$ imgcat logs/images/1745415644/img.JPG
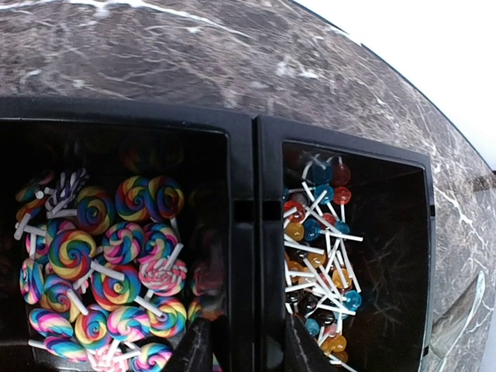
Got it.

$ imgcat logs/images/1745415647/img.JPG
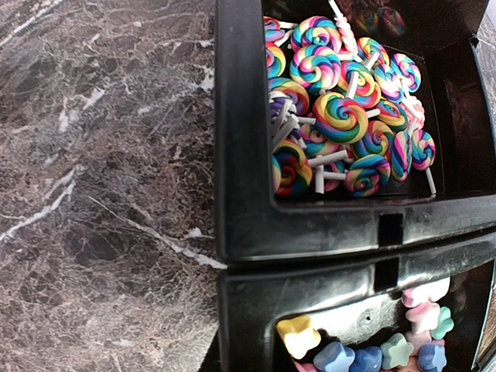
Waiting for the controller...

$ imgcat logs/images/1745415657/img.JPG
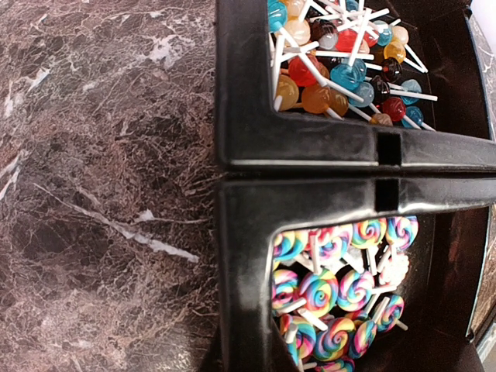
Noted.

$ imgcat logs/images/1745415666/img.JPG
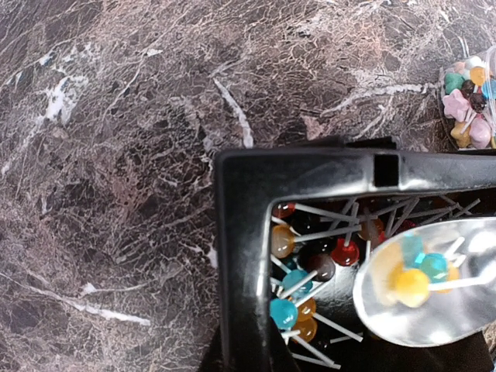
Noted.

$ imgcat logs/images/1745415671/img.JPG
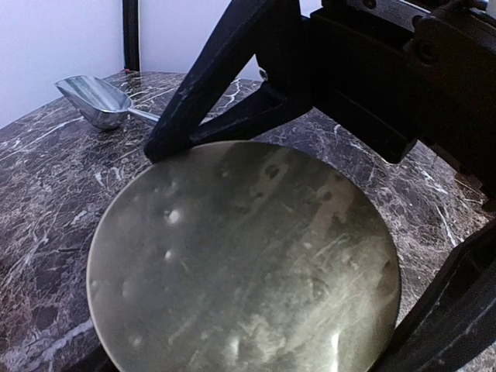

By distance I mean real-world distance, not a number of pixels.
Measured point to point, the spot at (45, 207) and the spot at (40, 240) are 4 centimetres apart.
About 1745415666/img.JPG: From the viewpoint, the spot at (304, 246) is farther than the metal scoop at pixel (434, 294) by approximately 4 centimetres.
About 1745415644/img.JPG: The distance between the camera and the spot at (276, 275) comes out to 9 centimetres.
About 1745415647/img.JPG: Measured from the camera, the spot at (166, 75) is 18 centimetres away.
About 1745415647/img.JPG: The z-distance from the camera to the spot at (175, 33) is 18 centimetres.
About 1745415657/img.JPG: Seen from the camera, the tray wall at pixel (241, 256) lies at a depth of 5 centimetres.
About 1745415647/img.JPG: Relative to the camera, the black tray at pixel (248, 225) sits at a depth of 5 centimetres.
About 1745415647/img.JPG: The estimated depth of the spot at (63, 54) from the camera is 16 centimetres.
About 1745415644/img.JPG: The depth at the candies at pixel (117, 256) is 12 centimetres.
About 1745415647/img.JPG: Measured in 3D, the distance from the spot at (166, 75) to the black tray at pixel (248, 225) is 17 centimetres.
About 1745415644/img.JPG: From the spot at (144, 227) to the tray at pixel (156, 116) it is 7 centimetres.
